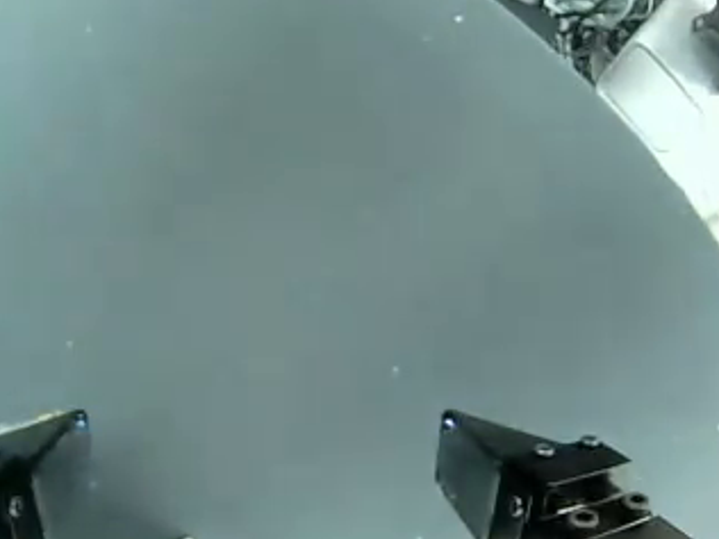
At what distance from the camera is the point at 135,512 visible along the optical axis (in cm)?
26.2

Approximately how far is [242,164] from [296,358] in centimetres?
12.1

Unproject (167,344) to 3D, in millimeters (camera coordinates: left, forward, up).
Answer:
(115, 274, -47)

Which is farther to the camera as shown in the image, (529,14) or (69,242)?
(529,14)

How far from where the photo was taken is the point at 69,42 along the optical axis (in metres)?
0.30

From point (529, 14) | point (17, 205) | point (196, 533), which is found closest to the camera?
point (196, 533)

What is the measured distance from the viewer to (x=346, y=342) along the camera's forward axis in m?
0.27

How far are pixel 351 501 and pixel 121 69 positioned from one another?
0.33 metres

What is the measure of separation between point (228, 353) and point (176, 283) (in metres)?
0.05

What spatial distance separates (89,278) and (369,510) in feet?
0.76

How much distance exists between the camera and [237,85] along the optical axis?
290 mm

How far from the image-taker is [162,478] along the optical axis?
26.5 cm

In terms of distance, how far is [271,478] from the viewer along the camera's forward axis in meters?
0.26

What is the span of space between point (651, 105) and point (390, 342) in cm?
91.5

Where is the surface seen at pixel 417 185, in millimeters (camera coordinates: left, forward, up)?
(-35, 278, 48)

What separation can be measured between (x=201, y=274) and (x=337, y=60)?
6.34 inches

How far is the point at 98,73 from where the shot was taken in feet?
0.97

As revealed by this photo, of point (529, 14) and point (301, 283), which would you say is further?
point (529, 14)

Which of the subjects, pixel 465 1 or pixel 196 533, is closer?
pixel 196 533

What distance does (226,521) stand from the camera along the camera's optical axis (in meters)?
0.26

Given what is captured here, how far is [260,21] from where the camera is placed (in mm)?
295

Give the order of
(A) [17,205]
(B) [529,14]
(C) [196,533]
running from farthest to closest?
(B) [529,14] → (A) [17,205] → (C) [196,533]

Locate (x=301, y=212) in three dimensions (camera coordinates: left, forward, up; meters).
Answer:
(0.034, 0.279, 0.033)
